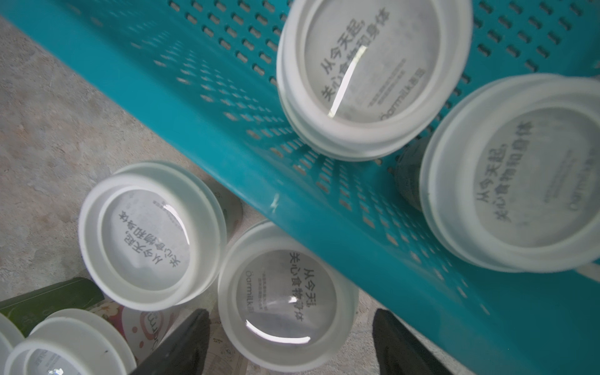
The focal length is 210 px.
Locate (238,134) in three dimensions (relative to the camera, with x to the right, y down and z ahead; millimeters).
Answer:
(-17, -19, 67)

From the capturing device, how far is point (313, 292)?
0.102 m

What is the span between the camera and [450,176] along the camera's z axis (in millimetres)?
83

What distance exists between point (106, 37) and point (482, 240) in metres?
0.148

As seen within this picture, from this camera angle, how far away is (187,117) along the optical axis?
6.3cm

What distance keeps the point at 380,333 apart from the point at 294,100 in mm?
96

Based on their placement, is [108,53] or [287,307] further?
[287,307]

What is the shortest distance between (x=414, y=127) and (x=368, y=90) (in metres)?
0.023

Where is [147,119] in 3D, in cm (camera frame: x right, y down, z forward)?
(-4.4, -2.2, 6.4)

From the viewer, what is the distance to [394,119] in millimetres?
81

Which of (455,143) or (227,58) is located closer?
(455,143)

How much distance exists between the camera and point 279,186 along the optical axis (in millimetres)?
62

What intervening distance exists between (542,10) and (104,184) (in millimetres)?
268

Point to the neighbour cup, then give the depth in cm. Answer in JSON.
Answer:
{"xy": [151, 235], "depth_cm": 11.0}

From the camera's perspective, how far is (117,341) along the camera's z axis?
127 mm

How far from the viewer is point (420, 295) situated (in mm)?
62

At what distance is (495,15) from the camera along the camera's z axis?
0.135 m

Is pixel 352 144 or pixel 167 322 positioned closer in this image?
pixel 352 144
